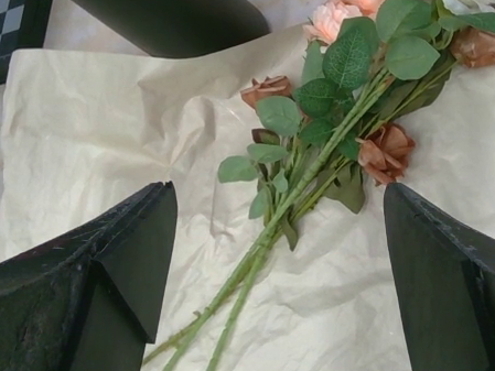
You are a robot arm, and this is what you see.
Which side edge of the image, left or right, would the bouquet reach if pushed sideways along the longest route out?
left
Once the photo is flipped top to bottom, which side of the frame holds the brown rose at (387, 146), left or right?
right
Suppose you trimmed away the left half of the picture. Would most of the bouquet remain?
yes
